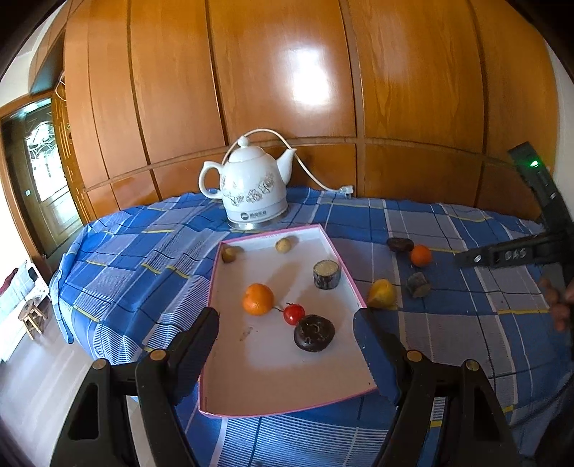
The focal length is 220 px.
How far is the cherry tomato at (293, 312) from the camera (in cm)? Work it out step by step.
True span ≈ 2.7 cm
Edges: (285, 321), (301, 305)
Span in the image = √((301 - 285)² + (321 - 305)²) = 23 px
Depth = focal length · true span / span in the image = 220 · 2.7 / 23 = 25.8 cm
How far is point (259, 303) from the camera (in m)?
0.27
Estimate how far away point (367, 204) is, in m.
0.53
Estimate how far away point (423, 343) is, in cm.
21.4
